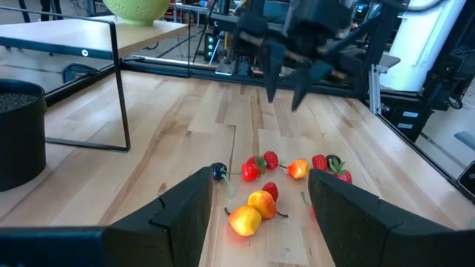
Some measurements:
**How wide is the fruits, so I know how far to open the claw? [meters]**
0.03

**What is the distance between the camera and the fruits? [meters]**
0.26

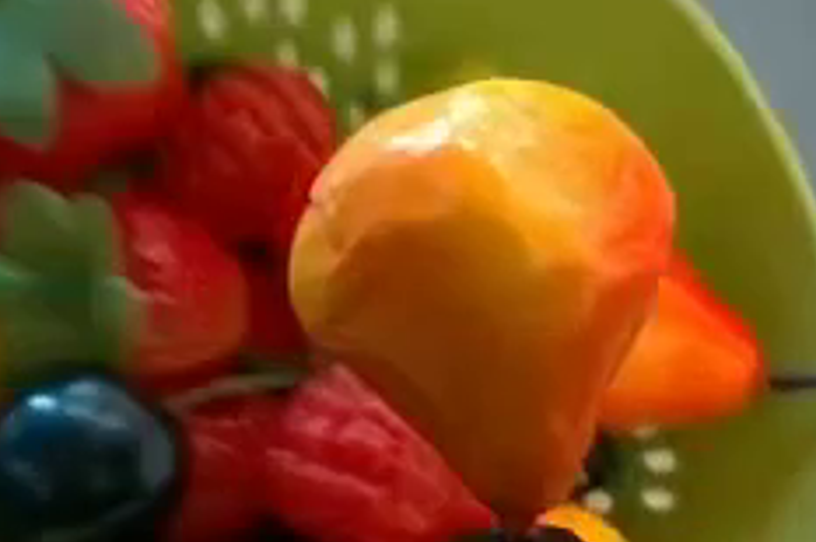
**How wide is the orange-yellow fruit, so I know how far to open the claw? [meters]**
0.03

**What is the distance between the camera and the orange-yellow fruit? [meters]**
0.09

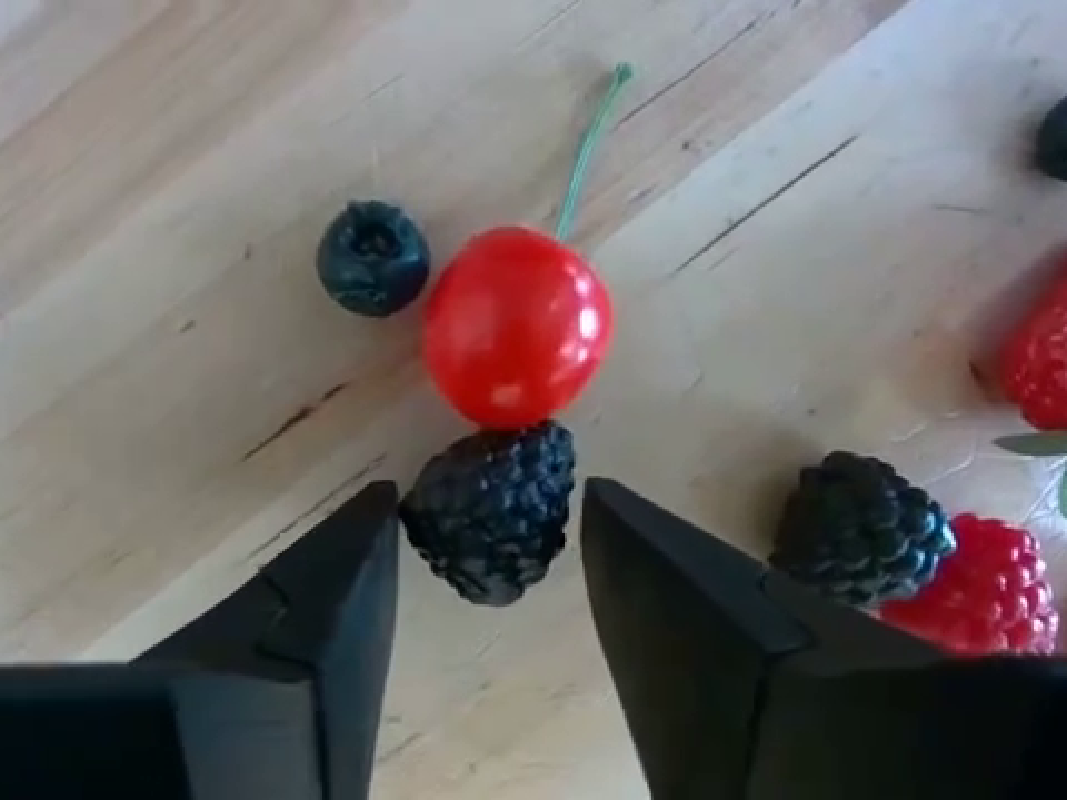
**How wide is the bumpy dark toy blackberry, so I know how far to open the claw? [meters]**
0.03

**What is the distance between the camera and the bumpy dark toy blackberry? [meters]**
0.10

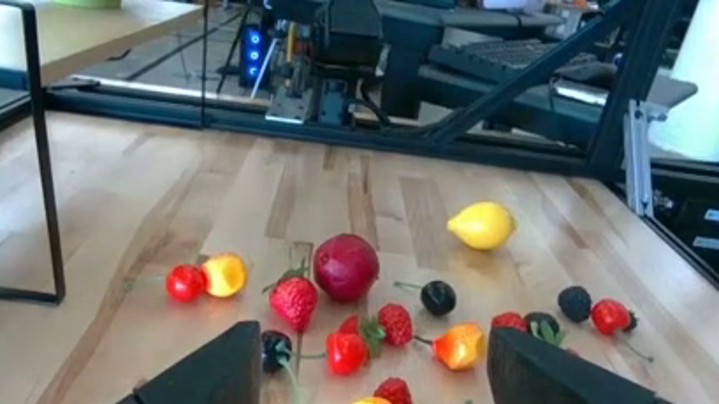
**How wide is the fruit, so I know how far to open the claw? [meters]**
0.05

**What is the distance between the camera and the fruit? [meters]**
0.40

